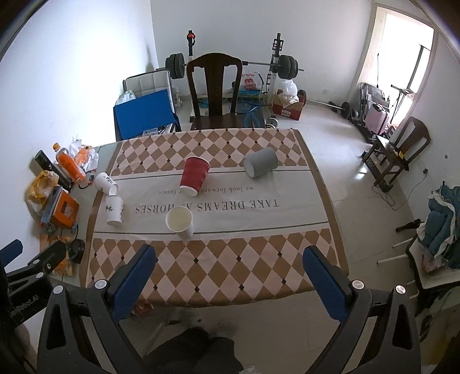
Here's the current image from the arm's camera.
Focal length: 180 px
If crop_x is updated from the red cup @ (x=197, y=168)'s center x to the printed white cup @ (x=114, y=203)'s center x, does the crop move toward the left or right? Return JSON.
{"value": "left"}
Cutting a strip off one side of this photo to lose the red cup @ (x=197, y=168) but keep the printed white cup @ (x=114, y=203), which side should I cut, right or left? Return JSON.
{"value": "right"}
